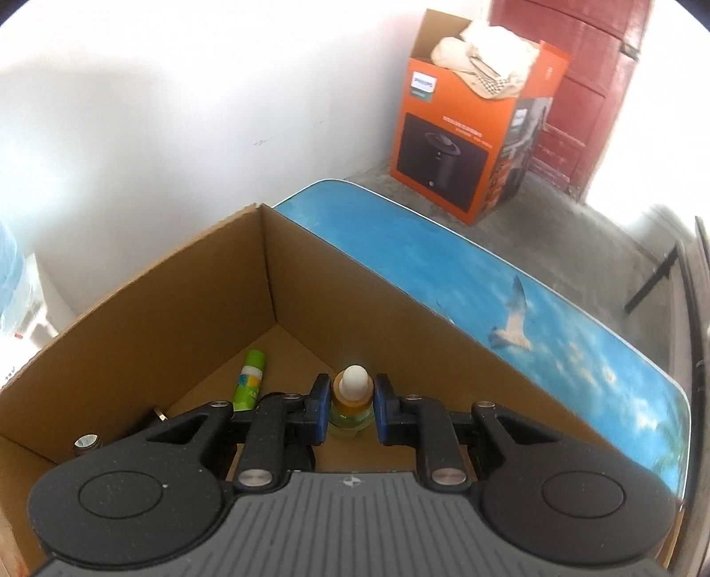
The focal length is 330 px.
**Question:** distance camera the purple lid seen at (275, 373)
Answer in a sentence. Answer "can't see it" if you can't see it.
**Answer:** can't see it

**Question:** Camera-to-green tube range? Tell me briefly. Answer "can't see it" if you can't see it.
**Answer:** Roughly 20.9 cm from the viewpoint.

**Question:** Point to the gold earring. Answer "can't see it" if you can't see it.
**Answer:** can't see it

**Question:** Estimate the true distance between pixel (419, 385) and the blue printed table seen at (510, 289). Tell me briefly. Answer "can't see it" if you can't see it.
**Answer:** 19.7 cm

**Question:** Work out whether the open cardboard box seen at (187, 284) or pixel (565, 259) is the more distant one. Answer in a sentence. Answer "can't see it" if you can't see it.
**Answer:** Pixel (565, 259) is further away.

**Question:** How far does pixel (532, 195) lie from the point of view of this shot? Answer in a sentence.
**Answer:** It's about 134.0 cm away.

